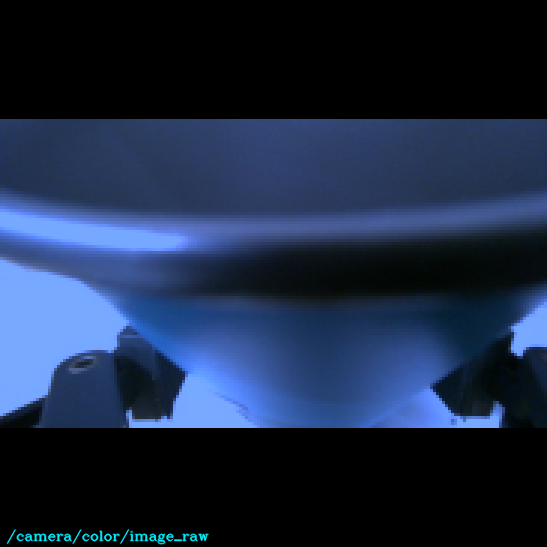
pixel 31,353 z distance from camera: 16.7 cm
